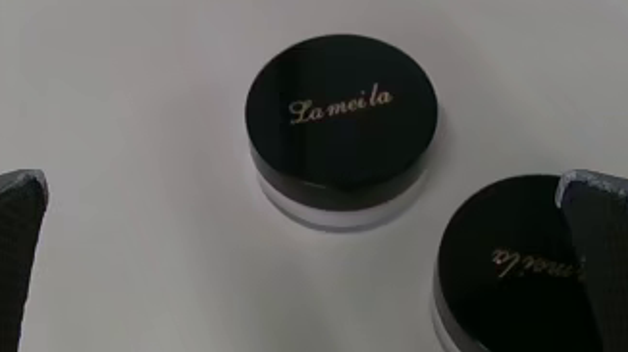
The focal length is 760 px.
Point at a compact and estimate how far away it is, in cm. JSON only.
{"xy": [341, 110], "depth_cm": 20.8}
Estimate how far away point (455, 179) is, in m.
0.221
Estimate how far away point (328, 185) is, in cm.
19.7
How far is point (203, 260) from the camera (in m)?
0.216
